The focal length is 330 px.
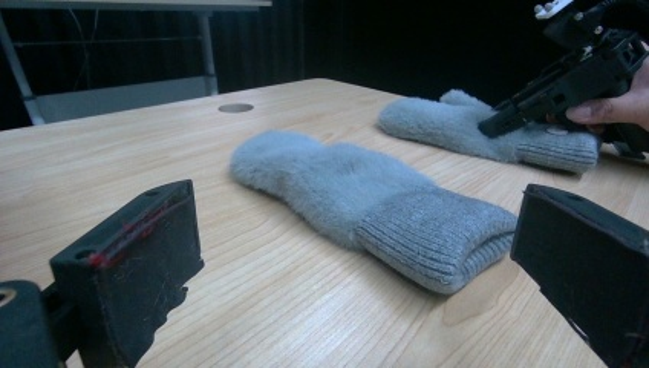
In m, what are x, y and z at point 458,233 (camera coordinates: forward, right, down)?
(0.168, 0.068, 0.025)

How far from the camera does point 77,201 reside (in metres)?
0.249

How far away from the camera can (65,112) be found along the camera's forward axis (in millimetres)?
1057

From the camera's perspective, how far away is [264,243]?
0.690 feet

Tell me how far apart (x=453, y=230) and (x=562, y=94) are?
0.218 metres

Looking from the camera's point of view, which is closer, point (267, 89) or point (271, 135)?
point (271, 135)

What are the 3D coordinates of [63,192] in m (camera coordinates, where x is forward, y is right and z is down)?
(0.260, -0.206, 0.006)

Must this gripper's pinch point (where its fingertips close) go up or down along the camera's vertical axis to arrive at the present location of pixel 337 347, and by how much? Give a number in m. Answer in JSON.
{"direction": "down", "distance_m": 0.065}

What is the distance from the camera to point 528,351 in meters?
0.147

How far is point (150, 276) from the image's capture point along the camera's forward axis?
0.238 ft

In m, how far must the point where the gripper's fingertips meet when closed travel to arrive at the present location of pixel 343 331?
0.074

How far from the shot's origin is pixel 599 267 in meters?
0.069

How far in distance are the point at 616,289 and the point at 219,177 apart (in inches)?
10.64

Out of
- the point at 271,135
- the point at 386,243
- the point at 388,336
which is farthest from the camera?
the point at 271,135

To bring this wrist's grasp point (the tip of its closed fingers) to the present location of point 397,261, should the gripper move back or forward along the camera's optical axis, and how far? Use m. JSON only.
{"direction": "forward", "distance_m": 0.062}

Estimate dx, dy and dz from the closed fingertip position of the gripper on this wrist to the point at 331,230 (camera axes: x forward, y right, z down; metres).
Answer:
(0.095, -0.005, 0.022)

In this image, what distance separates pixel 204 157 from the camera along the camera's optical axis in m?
0.326

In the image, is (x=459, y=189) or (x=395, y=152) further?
(x=395, y=152)

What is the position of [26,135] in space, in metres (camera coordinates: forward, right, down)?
(0.369, -0.334, -0.054)

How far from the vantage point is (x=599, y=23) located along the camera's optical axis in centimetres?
27.5

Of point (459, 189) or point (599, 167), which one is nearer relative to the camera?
point (459, 189)

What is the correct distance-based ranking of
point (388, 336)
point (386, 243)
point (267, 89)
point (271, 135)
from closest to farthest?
point (388, 336) → point (386, 243) → point (271, 135) → point (267, 89)

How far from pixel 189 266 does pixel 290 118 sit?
0.367 m

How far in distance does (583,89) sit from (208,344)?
0.343 metres

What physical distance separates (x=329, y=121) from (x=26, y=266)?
327mm

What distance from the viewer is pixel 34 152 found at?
32.7 centimetres

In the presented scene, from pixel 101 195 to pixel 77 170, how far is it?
6.2 centimetres
